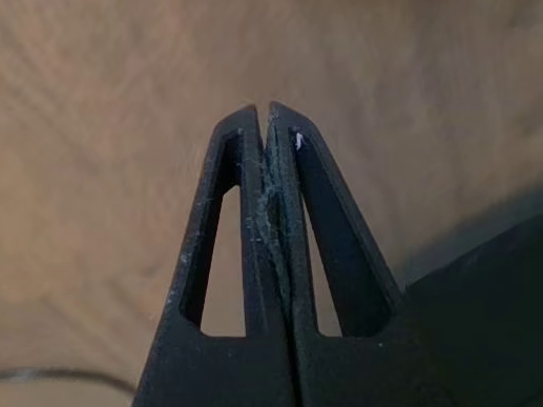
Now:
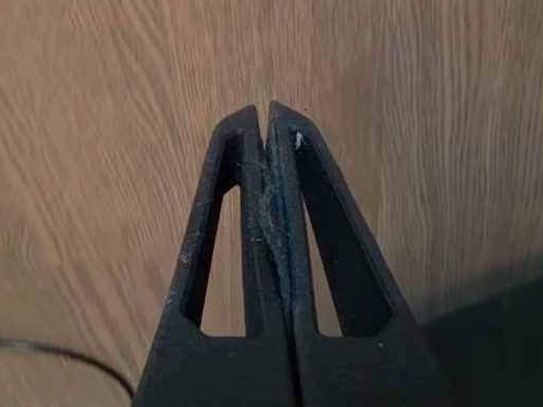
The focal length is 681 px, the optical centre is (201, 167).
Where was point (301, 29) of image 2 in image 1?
[181, 44]
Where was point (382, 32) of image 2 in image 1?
[267, 28]
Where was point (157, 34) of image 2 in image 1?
[34, 79]
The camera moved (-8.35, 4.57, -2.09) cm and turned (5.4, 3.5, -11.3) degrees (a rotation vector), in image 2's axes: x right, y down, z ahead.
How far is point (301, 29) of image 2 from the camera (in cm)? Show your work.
Same point in image 1: (181, 44)
Lens distortion: small
Without the rotation = (181, 44) rotated by (-5.4, -3.5, 11.3) degrees = (158, 103)
Disparity in x = 158 − 301 = -143 px
Pixels from centre = 158 − 201 = -43 px
Depth = (focal length × move right − pixels from centre × move ahead) ÷ disparity = (681 × (-8.35) − (-43) × (-2.09)) ÷ (-143) = (-5686.35 − 89.87) ÷ (-143) = -5776.22 ÷ (-143) = 40.4 cm
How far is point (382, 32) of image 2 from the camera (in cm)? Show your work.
Same point in image 1: (267, 28)
Lens distortion: small
Without the rotation = (267, 28) rotated by (-5.4, -3.5, 11.3) degrees = (244, 105)
Disparity in x = 244 − 382 = -138 px
Pixels from centre = 244 − 201 = 43 px
Depth = (focal length × move right − pixels from centre × move ahead) ÷ disparity = (681 × (-8.35) − 43 × (-2.09)) ÷ (-138) = (-5686.35 − (-89.87)) ÷ (-138) = -5596.48 ÷ (-138) = 40.6 cm
